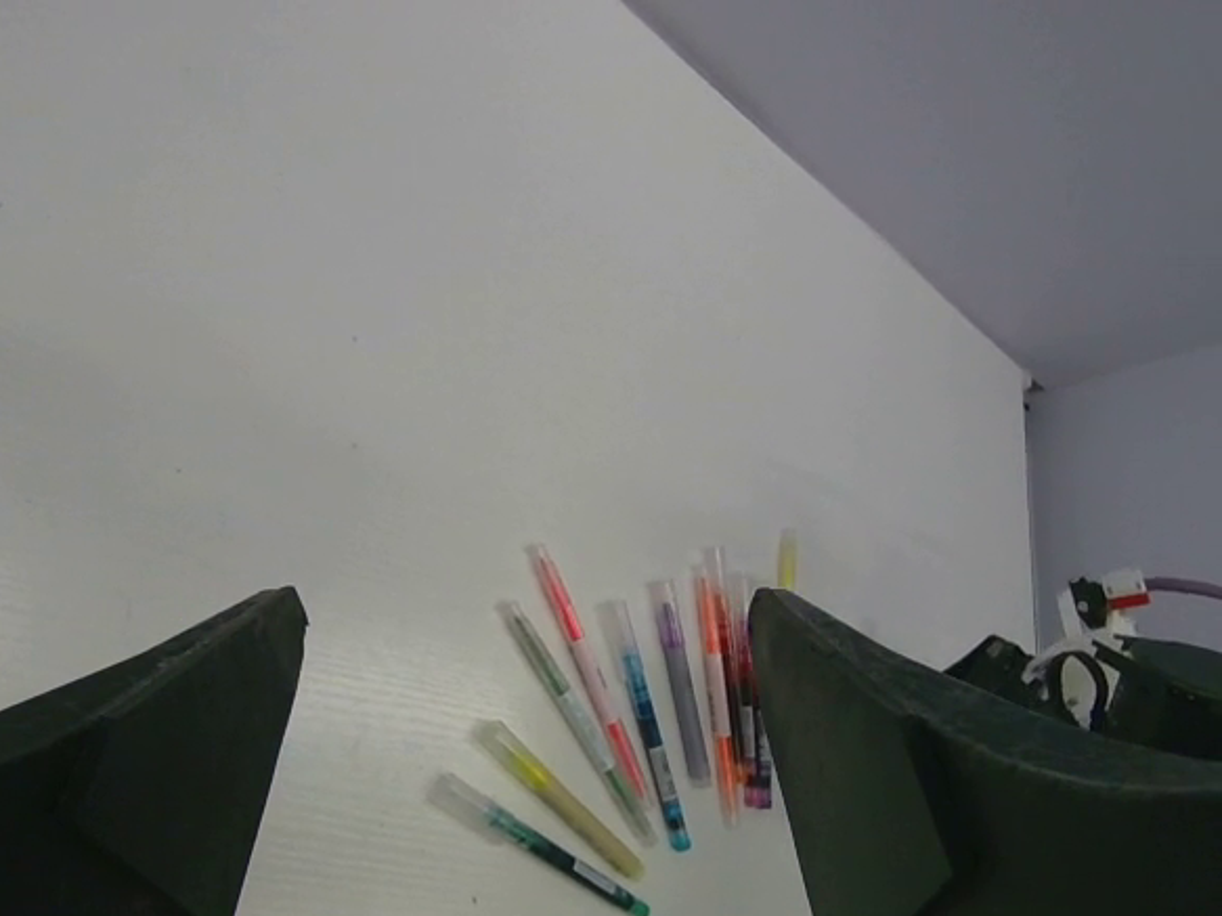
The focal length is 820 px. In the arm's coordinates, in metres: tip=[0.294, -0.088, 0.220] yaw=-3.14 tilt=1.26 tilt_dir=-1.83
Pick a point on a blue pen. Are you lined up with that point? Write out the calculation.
Blue pen: at (615, 613)
Where the gripper would land if lowered vertically: (198, 681)
Error right in the image: about 0.211 m
Error up in the image: about 0.047 m
Image right, in the arm's axes = (cos(yaw), sin(yaw)) = (cos(-3.14), sin(-3.14)) = (-1.000, -0.002)
Image up, in the arm's axes = (-sin(yaw), cos(yaw)) = (0.002, -1.000)
Move = error right * image right + error up * image up = 0.211 * (-1.000, -0.002) + 0.047 * (0.002, -1.000) = (-0.211, -0.047) m
Goal = tip + move = (0.294, -0.088) + (-0.211, -0.047) = (0.083, -0.135) m
Length of the move = sqrt((-0.211)^2 + (-0.047)^2) = 0.216 m
Lined up (within 0.02 m)? 0.216 >= 0.02, so no
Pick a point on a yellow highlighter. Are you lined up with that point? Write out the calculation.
Yellow highlighter: at (493, 734)
Where the gripper would land if lowered vertically: (198, 681)
Error right in the image: about 0.134 m
Error up in the image: about -0.018 m
Image right, in the arm's axes = (cos(yaw), sin(yaw)) = (cos(-3.14), sin(-3.14)) = (-1.000, -0.002)
Image up, in the arm's axes = (-sin(yaw), cos(yaw)) = (0.002, -1.000)
Move = error right * image right + error up * image up = 0.134 * (-1.000, -0.002) + (-0.018) * (0.002, -1.000) = (-0.134, 0.018) m
Goal = tip + move = (0.294, -0.088) + (-0.134, 0.018) = (0.160, -0.070) m
Length of the move = sqrt((-0.134)^2 + 0.018^2) = 0.135 m
Lined up (within 0.02 m)? 0.135 >= 0.02, so no
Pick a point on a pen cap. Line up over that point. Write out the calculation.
Pen cap: at (455, 797)
Where the gripper would land if lowered vertically: (198, 681)
Error right in the image: about 0.116 m
Error up in the image: about -0.045 m
Image right, in the arm's axes = (cos(yaw), sin(yaw)) = (cos(-3.14), sin(-3.14)) = (-1.000, -0.002)
Image up, in the arm's axes = (-sin(yaw), cos(yaw)) = (0.002, -1.000)
Move = error right * image right + error up * image up = 0.116 * (-1.000, -0.002) + (-0.045) * (0.002, -1.000) = (-0.116, 0.045) m
Goal = tip + move = (0.294, -0.088) + (-0.116, 0.045) = (0.178, -0.043) m
Length of the move = sqrt((-0.116)^2 + 0.045^2) = 0.124 m
Lined up before the move (within 0.02 m)? 0.124 >= 0.02, so no
